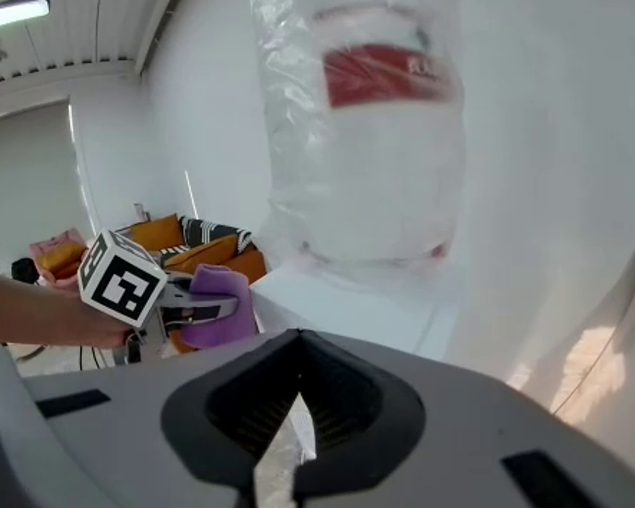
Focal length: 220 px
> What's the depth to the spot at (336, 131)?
Along the camera's viewing axis, the spot at (336, 131) is 18.0 centimetres out.
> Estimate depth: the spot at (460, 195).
The scene depth at the spot at (460, 195) is 24.4 centimetres.
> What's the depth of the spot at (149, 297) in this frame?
The estimated depth of the spot at (149, 297) from the camera is 18.2 centimetres.
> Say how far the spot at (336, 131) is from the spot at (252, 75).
The Euclidean distance from the spot at (336, 131) to the spot at (252, 75) measures 102.3 centimetres.
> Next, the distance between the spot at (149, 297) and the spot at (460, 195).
The segment joining the spot at (149, 297) and the spot at (460, 195) has a length of 37.6 centimetres.
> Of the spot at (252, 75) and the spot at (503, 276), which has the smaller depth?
Between the spot at (252, 75) and the spot at (503, 276), the one closer to the camera is the spot at (503, 276).
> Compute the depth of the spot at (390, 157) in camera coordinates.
Seen from the camera, the spot at (390, 157) lies at a depth of 18.9 centimetres.
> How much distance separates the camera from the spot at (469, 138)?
The spot at (469, 138) appears at a camera distance of 43.8 centimetres.
